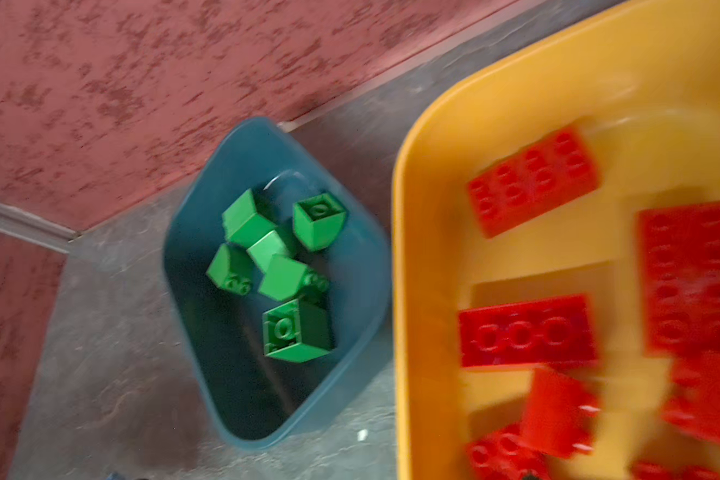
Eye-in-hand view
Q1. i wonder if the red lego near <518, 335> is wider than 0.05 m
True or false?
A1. false

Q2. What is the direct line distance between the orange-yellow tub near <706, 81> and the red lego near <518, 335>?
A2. 0.139 m

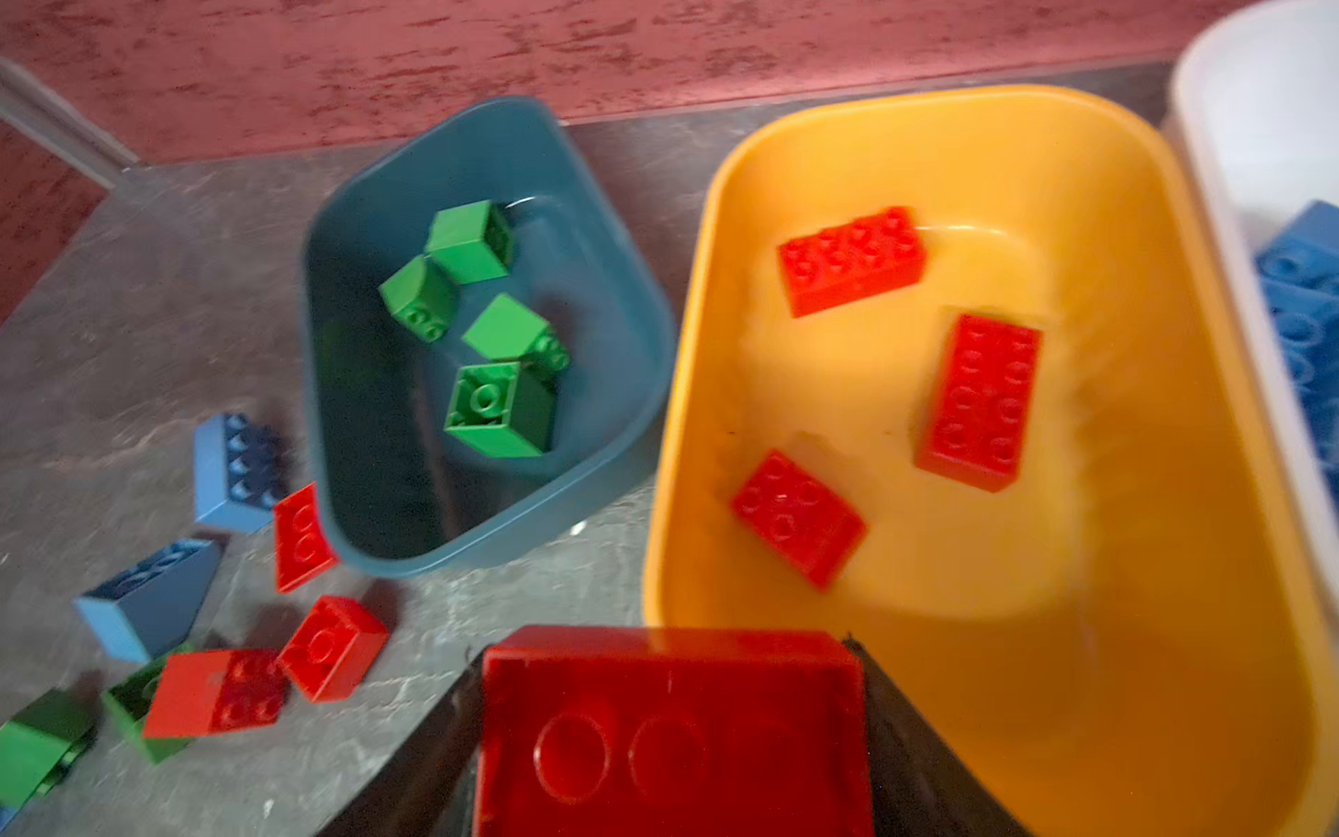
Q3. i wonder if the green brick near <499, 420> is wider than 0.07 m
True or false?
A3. false

